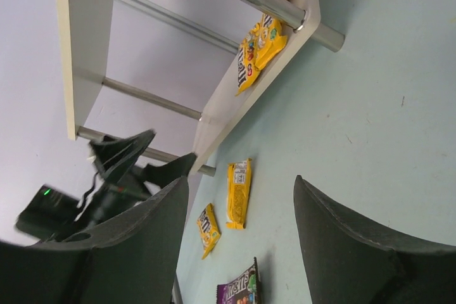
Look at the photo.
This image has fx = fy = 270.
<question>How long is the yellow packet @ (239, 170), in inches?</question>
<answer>4.5</answer>
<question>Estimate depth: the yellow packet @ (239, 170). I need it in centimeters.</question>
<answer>48.9</answer>
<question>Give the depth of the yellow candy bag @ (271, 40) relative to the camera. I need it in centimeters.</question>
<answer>36.6</answer>
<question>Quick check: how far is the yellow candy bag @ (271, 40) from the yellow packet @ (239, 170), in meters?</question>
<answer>0.225</answer>
